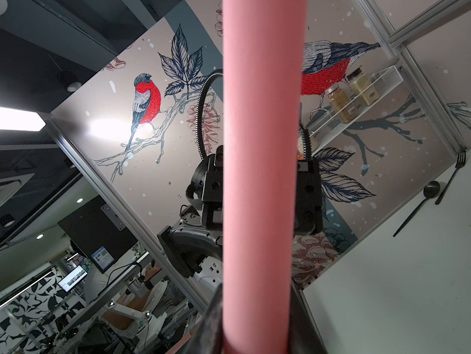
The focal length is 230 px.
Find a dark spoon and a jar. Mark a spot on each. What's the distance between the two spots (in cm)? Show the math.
Dark spoon: at (433, 187), depth ≈ 67.5 cm
Jar: at (361, 85), depth ≈ 67.5 cm
Gap in the image plane ≈ 35.5 cm
Depth gap = 67.5 - 67.5 = 0.0 cm
Distance = √(gap in the image plane² + depth gap²) = √(35.5² + 0.0²) = 35.5 cm
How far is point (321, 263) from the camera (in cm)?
82.5
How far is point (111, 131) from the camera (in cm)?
75.7
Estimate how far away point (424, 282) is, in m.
0.504
